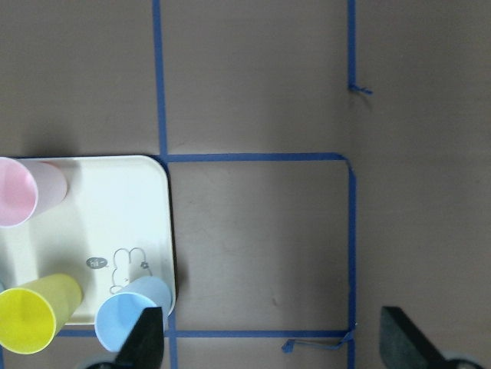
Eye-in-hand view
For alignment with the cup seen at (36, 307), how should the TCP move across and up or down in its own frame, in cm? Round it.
To center the cup seen at (36, 307) on the tool axis, the gripper moves 26 centimetres to the left and 11 centimetres down.
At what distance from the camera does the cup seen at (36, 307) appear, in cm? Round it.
41 centimetres.
